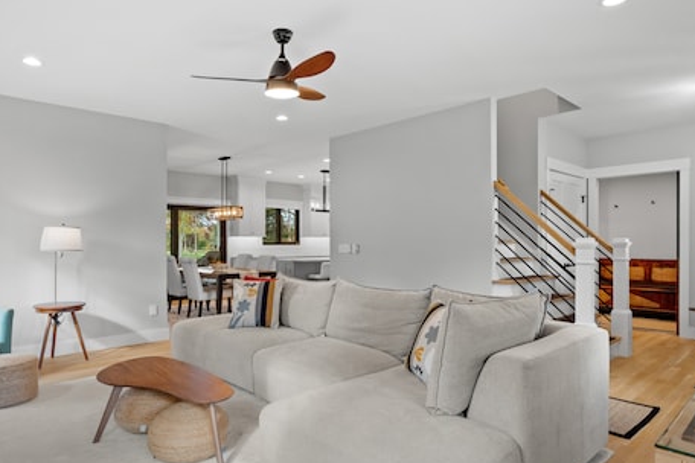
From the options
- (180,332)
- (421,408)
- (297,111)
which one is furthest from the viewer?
(297,111)

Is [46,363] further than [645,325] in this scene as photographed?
No

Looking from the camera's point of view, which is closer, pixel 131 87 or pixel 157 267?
pixel 131 87

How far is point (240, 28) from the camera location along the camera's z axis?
313 centimetres

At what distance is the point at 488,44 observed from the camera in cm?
349

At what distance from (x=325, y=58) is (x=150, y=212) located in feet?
11.4

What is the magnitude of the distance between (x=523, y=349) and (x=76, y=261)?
14.9ft

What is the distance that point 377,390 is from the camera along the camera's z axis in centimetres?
227

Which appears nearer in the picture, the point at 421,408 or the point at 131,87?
the point at 421,408

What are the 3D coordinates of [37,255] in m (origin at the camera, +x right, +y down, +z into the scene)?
(-3.12, 0.24, 4.55)

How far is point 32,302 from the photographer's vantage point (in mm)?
4526

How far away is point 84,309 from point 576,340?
4.70 meters

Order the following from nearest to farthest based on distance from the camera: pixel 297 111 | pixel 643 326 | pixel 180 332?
1. pixel 180 332
2. pixel 297 111
3. pixel 643 326

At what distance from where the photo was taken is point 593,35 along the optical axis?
3.36 metres

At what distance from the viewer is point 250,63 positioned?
373 centimetres

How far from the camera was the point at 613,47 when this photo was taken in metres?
3.60

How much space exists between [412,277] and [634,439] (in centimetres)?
289

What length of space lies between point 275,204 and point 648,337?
770 centimetres

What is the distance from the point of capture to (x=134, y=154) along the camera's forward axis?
5.29 meters

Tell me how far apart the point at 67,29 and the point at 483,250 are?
13.1 feet

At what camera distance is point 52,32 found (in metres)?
3.14

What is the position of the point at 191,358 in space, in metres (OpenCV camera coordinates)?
(-1.34, 1.09, 3.88)

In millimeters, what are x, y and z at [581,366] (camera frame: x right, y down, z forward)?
(1130, 658, 2292)
